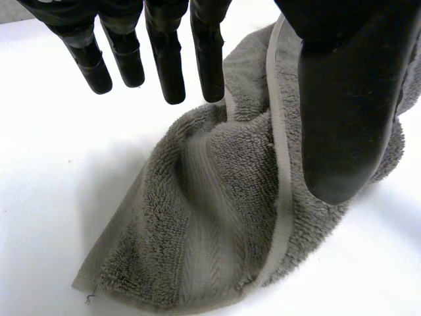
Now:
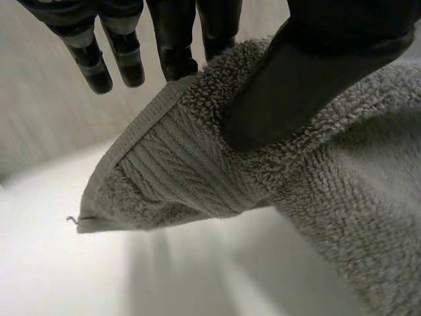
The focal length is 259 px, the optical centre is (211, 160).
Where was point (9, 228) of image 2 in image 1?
out of view
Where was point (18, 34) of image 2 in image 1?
out of view
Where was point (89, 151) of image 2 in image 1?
out of view
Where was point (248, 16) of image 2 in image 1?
out of view
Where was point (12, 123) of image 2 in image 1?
out of view
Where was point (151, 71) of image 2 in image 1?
out of view
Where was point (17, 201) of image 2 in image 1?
out of view
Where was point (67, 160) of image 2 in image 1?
out of view
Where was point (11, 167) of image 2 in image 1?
out of view
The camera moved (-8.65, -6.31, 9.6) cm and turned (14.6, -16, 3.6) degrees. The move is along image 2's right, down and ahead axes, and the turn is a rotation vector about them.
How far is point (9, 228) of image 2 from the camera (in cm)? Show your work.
Match in image 1: out of view, so can't triangulate
Estimated depth ~ 40.6 cm
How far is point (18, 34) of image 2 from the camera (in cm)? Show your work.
Match in image 1: out of view, so can't triangulate
Estimated depth ~ 50.5 cm
